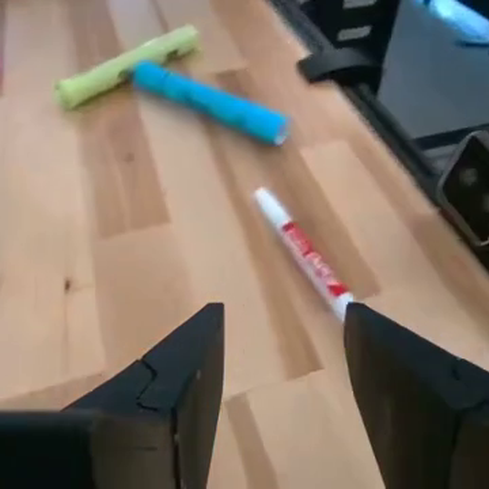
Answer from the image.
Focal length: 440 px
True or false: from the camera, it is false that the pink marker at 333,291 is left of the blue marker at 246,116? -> True.
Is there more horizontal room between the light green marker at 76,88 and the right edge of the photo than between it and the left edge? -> Yes.
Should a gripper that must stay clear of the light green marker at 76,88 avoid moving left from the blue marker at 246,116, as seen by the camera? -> Yes.
